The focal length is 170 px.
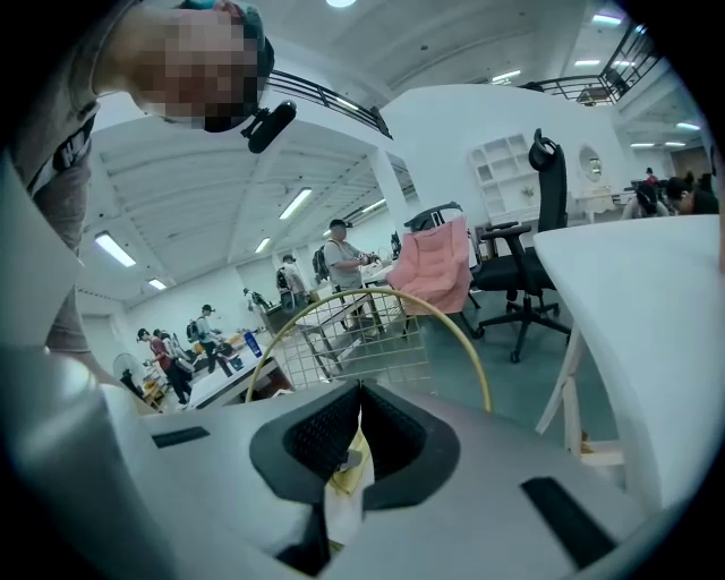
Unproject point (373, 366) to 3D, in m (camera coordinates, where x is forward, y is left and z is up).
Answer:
(1.289, -0.086, -0.577)

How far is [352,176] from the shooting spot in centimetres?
310.2

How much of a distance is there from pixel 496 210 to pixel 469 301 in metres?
1.864

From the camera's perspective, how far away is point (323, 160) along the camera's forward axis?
2.424 meters

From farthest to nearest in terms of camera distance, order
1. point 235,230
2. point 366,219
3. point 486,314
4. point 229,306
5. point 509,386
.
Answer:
1. point 366,219
2. point 229,306
3. point 235,230
4. point 486,314
5. point 509,386

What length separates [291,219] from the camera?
438.1 centimetres

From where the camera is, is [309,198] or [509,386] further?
[309,198]

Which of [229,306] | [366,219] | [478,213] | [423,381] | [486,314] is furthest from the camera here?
[366,219]

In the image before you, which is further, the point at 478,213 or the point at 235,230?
the point at 235,230

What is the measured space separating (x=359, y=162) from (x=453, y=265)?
10.165 feet

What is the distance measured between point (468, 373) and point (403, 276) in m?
0.863

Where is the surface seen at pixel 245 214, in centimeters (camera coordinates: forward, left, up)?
(260.2, 214.9, 145.4)

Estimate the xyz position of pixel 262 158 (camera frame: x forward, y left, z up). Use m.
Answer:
(1.670, 1.297, 1.762)

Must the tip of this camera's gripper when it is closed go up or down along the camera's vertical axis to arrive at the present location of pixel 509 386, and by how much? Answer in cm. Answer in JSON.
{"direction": "down", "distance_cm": 41.9}

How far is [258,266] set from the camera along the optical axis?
15.383ft

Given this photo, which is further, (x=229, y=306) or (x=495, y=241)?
(x=229, y=306)

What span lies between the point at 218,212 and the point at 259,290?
272.9cm

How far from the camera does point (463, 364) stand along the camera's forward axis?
948 mm

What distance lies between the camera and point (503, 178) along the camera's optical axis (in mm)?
1901

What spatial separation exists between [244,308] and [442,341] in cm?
549.2

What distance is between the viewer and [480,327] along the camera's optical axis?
108.1 cm

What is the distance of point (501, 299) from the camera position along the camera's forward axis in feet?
4.519

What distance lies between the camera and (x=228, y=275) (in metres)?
4.406

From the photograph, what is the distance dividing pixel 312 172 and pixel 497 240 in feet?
10.817

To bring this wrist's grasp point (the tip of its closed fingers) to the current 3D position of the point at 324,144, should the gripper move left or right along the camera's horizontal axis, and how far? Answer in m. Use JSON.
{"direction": "left", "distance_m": 0.556}

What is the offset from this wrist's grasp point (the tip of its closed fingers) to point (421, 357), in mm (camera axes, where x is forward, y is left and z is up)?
(1080, -450, -420)

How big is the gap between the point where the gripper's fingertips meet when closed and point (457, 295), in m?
1.187
